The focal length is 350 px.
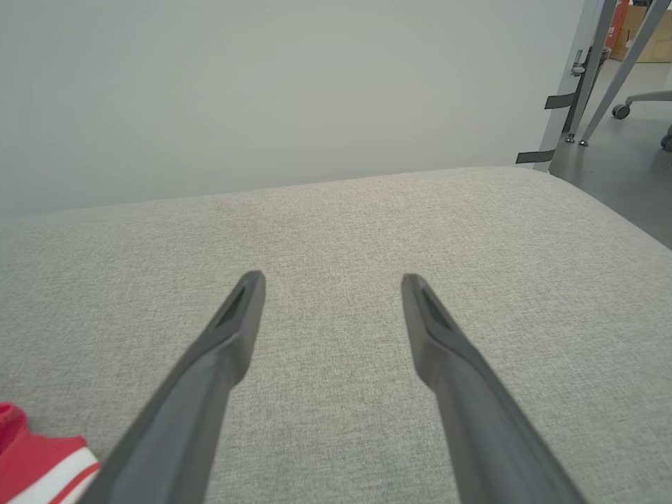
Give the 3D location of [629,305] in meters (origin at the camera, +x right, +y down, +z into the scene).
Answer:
(0.191, 0.035, 0.228)

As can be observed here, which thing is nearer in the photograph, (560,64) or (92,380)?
(92,380)

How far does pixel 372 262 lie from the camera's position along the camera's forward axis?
257 mm

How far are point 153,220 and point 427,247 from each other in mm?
246

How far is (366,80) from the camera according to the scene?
18.22 inches

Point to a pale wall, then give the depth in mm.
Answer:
(223, 92), 460 mm

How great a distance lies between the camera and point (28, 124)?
464 millimetres

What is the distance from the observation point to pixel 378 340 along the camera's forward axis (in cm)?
20.2

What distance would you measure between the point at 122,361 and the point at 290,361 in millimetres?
95

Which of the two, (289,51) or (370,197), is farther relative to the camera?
(289,51)

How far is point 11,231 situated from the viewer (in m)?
0.314

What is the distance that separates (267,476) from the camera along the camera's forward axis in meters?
0.149

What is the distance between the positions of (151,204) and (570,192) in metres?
0.430

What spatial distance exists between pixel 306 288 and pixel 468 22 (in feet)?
1.343

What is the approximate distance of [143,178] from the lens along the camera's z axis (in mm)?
529

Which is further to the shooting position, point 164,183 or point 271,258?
point 164,183

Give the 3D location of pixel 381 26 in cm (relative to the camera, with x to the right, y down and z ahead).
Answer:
(5.6, -27.9, 42.4)

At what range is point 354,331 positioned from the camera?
207mm
